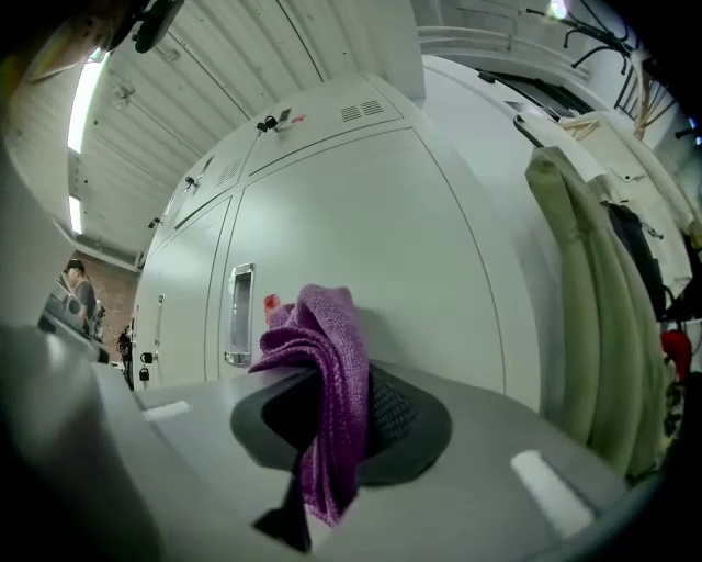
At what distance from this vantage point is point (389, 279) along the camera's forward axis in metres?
0.124

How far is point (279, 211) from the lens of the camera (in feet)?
0.598

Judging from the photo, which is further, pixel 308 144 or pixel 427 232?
pixel 308 144

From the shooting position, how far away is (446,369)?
0.095 m

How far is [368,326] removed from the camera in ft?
0.390

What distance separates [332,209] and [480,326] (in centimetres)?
16.2

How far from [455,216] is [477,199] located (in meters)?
0.032

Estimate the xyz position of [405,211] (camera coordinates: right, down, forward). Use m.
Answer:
(0.051, -0.058, 0.135)

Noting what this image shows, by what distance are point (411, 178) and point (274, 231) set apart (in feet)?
0.510

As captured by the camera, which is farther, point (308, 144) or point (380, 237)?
point (308, 144)

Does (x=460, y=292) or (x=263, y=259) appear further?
(x=263, y=259)

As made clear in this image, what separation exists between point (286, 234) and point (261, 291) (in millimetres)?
65

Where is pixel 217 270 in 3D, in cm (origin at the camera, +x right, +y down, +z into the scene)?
(-17.5, -0.9, 19.0)

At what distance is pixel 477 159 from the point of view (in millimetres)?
127

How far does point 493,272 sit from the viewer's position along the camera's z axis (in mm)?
101

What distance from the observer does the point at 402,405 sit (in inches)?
2.29

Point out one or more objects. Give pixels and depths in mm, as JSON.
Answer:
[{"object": "cloth", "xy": [324, 374], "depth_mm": 85}]

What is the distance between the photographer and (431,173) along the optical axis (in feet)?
0.452
